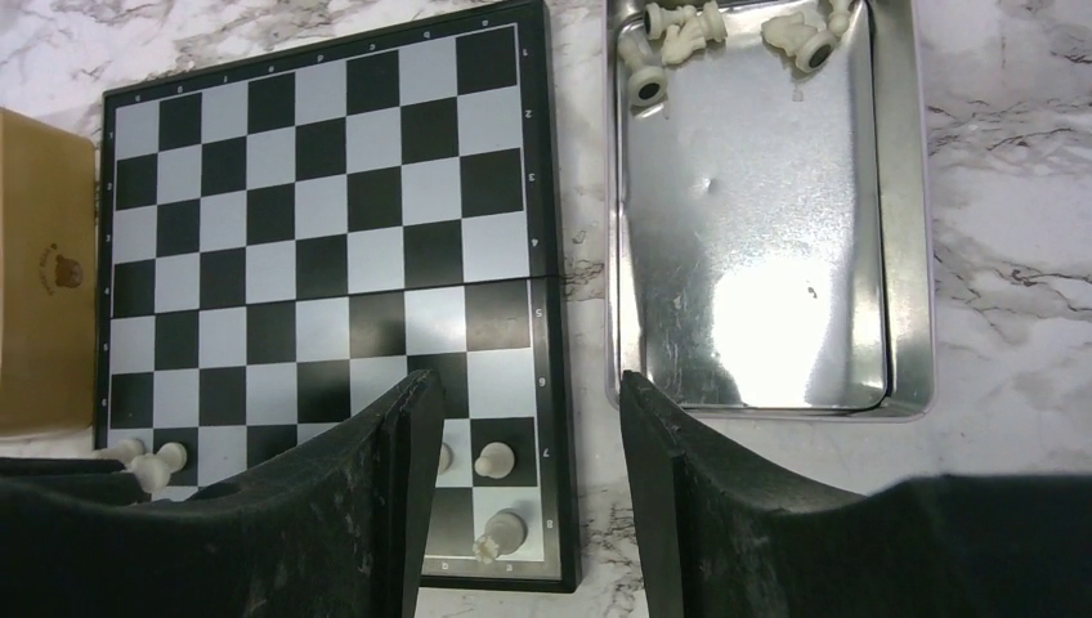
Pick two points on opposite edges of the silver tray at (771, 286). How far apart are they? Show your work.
Real size ≈ 13.3 cm
Edges: (609, 209), (927, 208)
Size in pixels = √((927 − 609)² + (209 − 208)²) = 318 px
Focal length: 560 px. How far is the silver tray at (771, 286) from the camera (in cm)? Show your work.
Distance = focal length × real size ÷ size in pixels = 560 × 13.3 ÷ 318 = 23.4 cm
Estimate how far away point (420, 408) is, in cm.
12.2
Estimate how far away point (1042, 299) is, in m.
0.225
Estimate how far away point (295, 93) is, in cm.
30.4
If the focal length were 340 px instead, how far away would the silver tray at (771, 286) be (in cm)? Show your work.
Distance = focal length × real size ÷ size in pixels = 340 × 13.3 ÷ 318 = 14.2 cm
